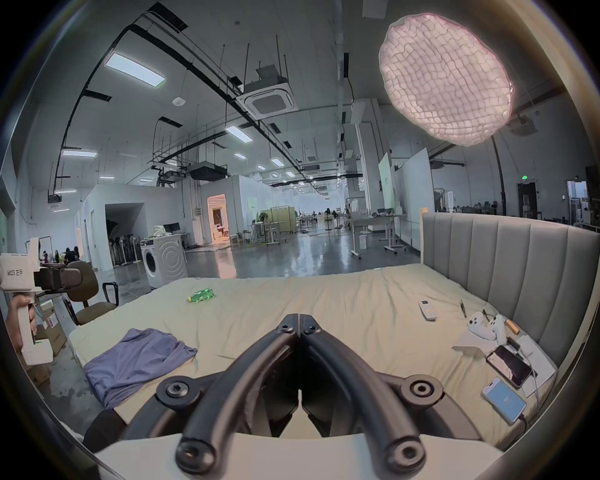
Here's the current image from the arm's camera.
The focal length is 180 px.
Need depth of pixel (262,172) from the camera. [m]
It's about 7.85 meters away.
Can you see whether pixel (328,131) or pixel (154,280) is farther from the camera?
Pixel (328,131), it's more distant.
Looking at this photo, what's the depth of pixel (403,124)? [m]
Roughly 5.64 meters.
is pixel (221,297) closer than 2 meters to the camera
yes
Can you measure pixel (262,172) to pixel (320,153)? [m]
Roughly 2.92 meters.
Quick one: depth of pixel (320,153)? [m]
I'd estimate 7.86 meters.
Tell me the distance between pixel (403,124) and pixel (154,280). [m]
About 9.45 meters apart.
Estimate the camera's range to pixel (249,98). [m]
The depth is 2.59 meters.
